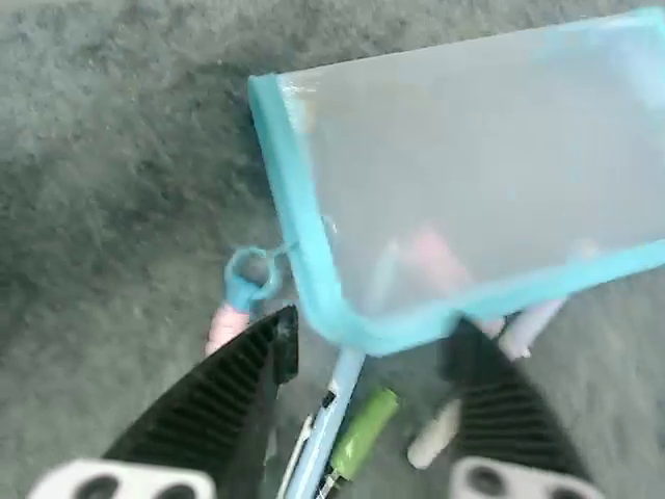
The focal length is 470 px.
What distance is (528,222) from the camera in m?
0.238

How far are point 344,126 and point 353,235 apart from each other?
0.052m

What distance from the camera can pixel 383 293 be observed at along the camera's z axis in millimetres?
219

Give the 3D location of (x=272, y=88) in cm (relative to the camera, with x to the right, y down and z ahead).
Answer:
(-2.8, -6.5, 19.0)

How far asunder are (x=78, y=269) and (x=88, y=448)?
73mm

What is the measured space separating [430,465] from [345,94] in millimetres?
180

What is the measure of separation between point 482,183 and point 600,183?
0.225ft

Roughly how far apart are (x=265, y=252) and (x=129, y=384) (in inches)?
3.09

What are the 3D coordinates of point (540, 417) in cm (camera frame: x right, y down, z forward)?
(3.8, 3.2, 9.1)

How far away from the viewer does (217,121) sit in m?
0.212

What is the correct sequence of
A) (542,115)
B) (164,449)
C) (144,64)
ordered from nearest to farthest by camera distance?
1. (164,449)
2. (144,64)
3. (542,115)

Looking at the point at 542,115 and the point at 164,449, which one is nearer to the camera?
the point at 164,449

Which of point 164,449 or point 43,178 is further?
point 43,178

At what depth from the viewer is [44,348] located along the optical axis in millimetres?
191

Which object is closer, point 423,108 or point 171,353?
point 171,353

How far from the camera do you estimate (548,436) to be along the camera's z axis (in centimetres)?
8.6

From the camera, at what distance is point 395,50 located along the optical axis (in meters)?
0.235

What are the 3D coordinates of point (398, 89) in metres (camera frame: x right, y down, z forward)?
(0.028, -0.079, 0.231)

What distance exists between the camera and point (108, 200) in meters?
0.200

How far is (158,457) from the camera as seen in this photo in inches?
3.04

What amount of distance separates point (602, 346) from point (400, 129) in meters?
0.155

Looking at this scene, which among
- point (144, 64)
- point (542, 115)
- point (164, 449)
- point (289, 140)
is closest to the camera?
point (164, 449)

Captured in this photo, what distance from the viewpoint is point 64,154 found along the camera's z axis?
0.198 meters
